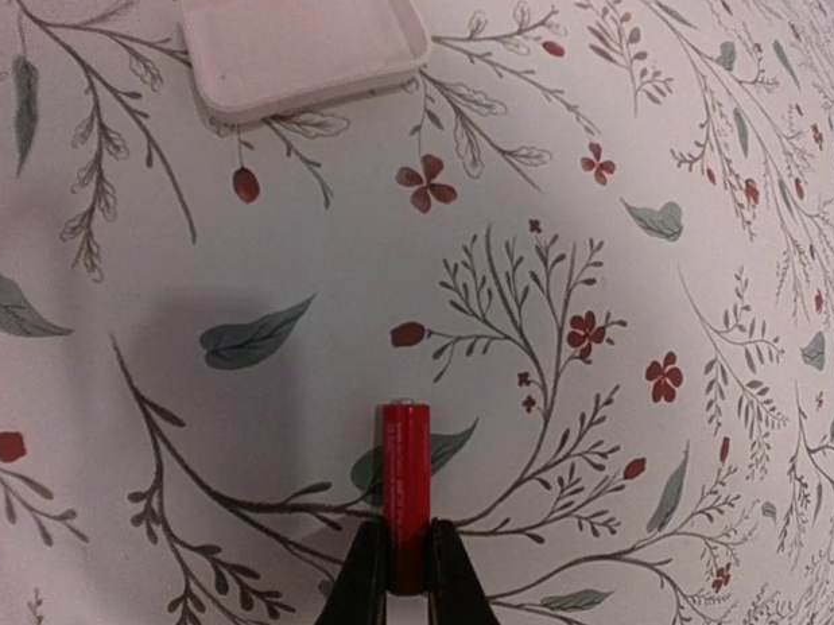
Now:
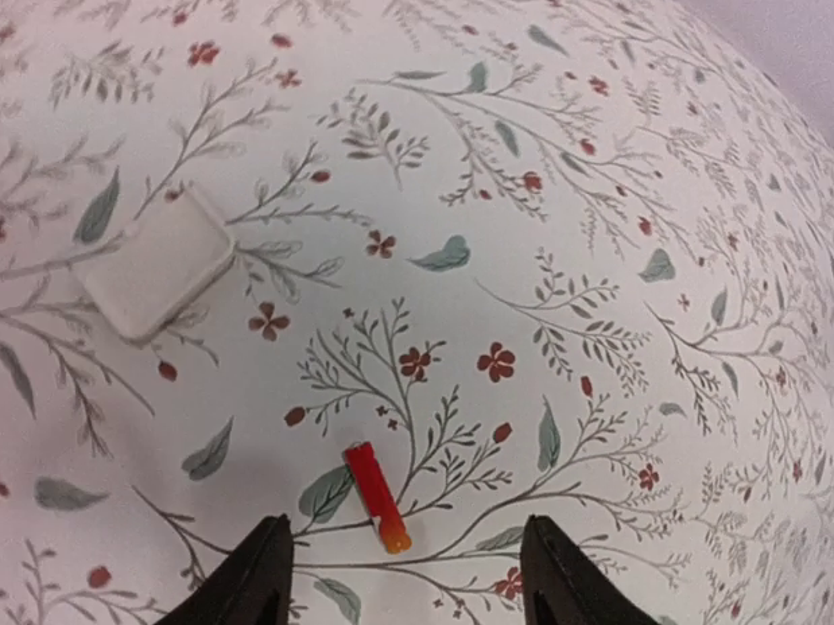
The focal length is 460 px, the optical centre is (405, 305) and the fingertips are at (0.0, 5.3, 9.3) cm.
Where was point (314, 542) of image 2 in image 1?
[350, 527]
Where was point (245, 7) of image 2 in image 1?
out of view
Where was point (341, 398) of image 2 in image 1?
[482, 337]
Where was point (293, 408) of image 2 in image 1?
[409, 322]
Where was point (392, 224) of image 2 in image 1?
[617, 148]
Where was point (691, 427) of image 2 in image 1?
[773, 539]
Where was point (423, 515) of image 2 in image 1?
[507, 540]
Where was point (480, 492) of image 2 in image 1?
[580, 534]
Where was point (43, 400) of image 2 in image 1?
[42, 156]
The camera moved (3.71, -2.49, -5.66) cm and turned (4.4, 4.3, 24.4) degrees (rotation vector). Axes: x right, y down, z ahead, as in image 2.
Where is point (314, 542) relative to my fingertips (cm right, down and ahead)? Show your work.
Same point in image 1: (350, 527)
Lens distortion: too large to triangulate
Depth by eye: about 15.0 cm
Right of the camera: about -3.3 cm
Down from the camera: about 8.6 cm
From the fingertips = (right, down, depth) - fingertips = (-3.3, 8.6, 15.0) - (0.0, 5.3, 9.3) = (-3.3, 3.3, 5.7) cm
Would the fingertips close on that exact spot? no
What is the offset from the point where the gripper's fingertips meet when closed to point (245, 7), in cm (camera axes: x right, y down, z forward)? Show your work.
Same point in image 1: out of view, so can't triangulate
Depth by eye: about 19.7 cm
Right of the camera: about -8.4 cm
Down from the camera: about -15.7 cm
From the fingertips = (right, down, depth) - fingertips = (-8.4, -15.7, 19.7) - (0.0, 5.3, 9.3) = (-8.4, -21.0, 10.4) cm
Would the fingertips close on that exact spot? no
